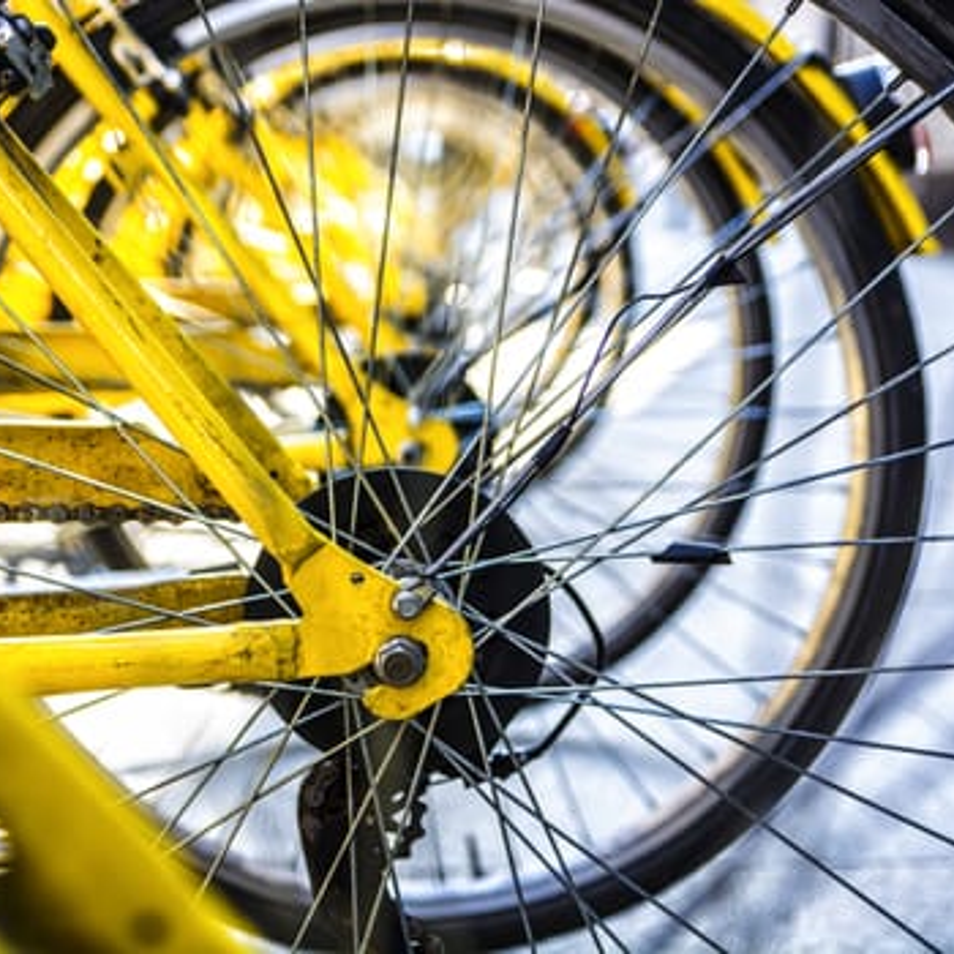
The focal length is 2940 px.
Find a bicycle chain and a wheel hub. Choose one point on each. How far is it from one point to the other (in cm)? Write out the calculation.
Bicycle chain: pixel (31, 513), depth: about 114.0 cm
Wheel hub: pixel (464, 581), depth: about 104.3 cm
Offset in the image plane: about 16.4 cm
Depth offset = 114.0 - 104.3 = 9.7 cm
Straight-line distance = sqrt(offset in the image plane^2 + depth offset^2) = sqrt(16.4^2 + 9.7^2) = 19.1 cm
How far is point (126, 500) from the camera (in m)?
1.128
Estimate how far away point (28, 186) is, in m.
0.980
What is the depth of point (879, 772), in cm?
140.9
